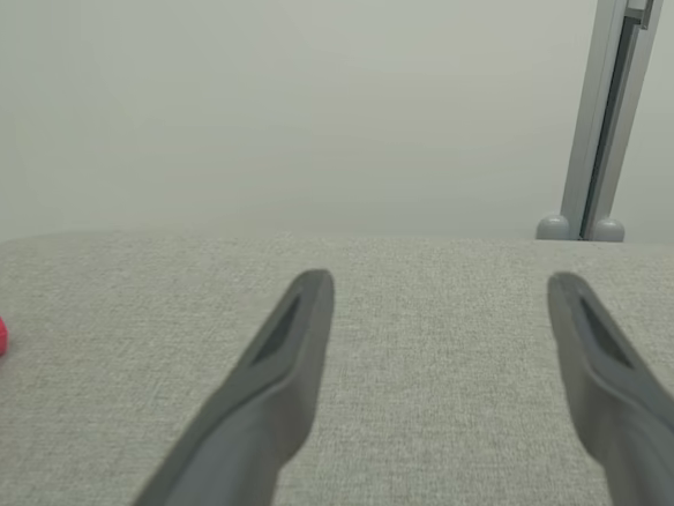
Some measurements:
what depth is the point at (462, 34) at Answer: 23.3 inches
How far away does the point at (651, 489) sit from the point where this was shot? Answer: 2.4 inches
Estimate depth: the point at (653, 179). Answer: 24.8 inches
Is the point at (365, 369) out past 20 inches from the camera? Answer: No
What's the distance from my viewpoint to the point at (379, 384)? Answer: 10.5 inches
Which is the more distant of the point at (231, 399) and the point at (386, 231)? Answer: The point at (386, 231)
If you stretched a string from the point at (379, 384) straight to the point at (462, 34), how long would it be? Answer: 17.9 inches
